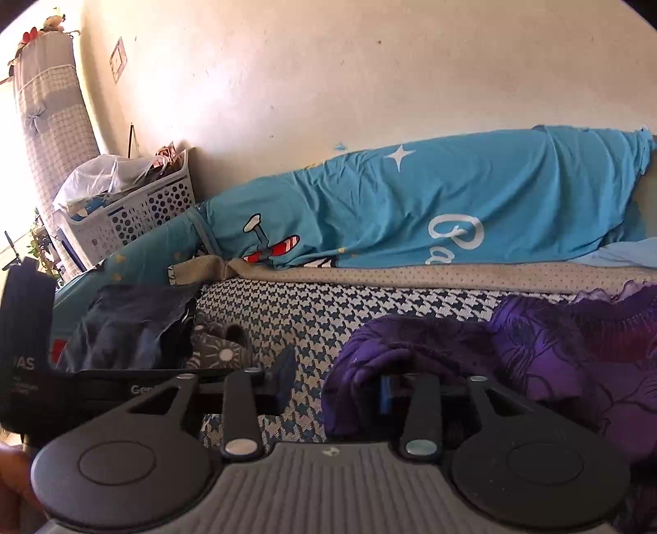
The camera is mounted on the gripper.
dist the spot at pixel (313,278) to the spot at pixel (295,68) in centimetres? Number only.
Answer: 39.5
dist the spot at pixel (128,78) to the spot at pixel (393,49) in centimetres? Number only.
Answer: 103.9
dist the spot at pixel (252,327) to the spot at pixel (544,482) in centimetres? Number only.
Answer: 42.7
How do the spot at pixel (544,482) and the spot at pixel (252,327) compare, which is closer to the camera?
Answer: spot at pixel (544,482)
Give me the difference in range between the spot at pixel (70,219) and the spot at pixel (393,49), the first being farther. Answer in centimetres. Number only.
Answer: 14.2
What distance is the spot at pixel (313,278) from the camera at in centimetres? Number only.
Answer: 48.8
